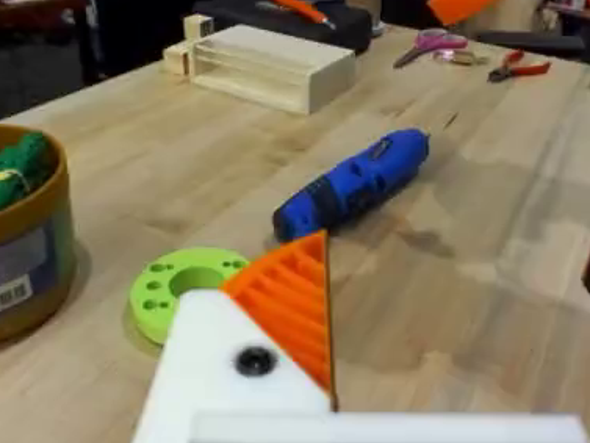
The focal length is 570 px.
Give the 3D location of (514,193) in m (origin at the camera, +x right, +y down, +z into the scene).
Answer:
(0.213, -0.027, 0.542)

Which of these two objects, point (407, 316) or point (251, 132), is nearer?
point (407, 316)

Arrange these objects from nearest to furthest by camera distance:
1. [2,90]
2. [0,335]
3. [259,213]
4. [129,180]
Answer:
[0,335]
[259,213]
[129,180]
[2,90]

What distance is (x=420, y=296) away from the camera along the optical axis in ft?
1.372

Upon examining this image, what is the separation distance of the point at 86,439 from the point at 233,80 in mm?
512

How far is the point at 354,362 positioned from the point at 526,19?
4.485 feet

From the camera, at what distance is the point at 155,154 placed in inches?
23.26

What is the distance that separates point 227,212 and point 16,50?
11.169 ft

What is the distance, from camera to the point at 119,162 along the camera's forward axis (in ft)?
1.892

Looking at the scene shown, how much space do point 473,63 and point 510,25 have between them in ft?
2.329

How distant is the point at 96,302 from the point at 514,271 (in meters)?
0.315

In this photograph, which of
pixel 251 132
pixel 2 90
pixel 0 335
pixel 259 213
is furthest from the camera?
pixel 2 90

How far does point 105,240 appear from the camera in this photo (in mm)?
468

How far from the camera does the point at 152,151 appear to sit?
1.959 ft

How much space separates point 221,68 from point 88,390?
0.499 m

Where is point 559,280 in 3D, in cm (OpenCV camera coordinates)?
(20.7, 4.7, 43.6)

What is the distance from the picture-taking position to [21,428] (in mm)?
326

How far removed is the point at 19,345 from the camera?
0.375 m

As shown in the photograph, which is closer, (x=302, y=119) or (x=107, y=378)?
(x=107, y=378)

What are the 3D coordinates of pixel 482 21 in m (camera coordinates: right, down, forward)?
(0.493, -0.526, 1.462)

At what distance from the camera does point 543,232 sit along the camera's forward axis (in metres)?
0.491

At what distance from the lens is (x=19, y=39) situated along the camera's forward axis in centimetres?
348.1

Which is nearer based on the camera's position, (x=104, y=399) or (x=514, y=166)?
(x=104, y=399)
